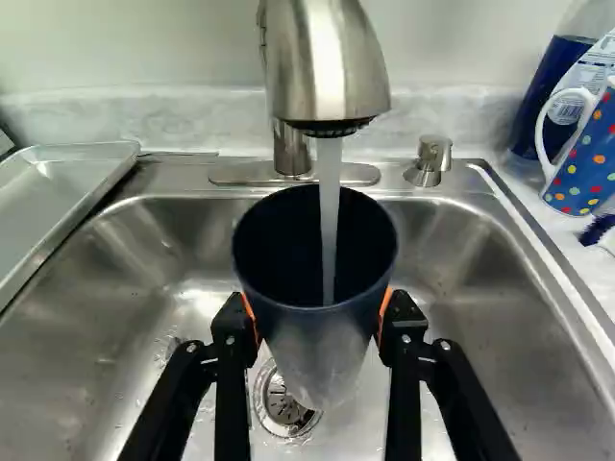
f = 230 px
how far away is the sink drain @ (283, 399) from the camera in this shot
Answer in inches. 13.7 in
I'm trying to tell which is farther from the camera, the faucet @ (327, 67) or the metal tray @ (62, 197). the metal tray
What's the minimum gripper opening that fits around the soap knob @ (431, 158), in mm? 49 mm
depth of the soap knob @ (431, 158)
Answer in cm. 30.8 cm
